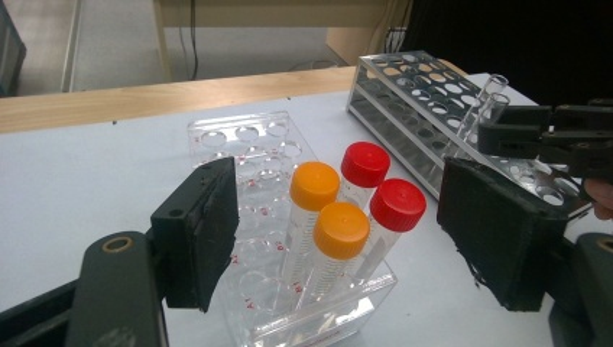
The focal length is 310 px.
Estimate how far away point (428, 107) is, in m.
0.29
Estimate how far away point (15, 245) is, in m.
0.21
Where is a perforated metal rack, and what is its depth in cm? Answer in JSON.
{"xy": [411, 97], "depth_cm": 30.3}
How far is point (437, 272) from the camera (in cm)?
25.1
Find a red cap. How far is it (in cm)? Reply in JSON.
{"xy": [399, 198], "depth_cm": 12.5}
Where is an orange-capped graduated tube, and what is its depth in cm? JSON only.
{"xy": [315, 180], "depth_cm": 13.4}
